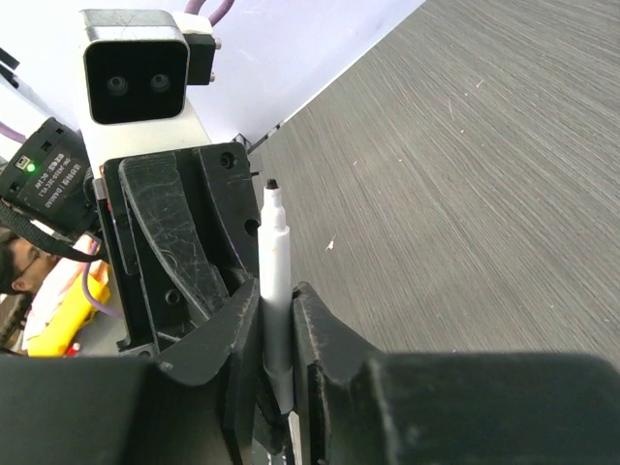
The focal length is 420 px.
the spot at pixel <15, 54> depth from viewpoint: 25.0 in
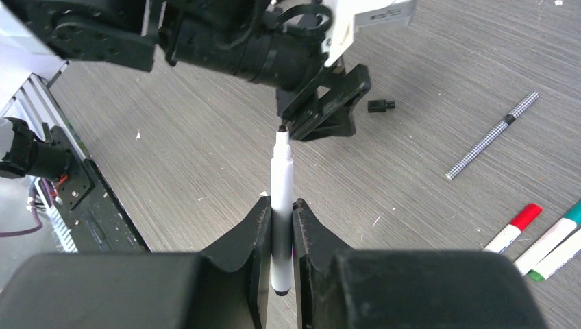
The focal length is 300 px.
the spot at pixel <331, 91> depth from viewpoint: 10.1 in
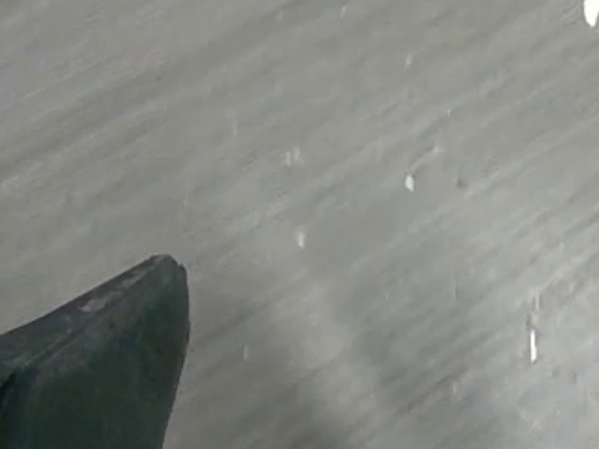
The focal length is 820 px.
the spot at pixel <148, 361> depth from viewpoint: 5.3 in
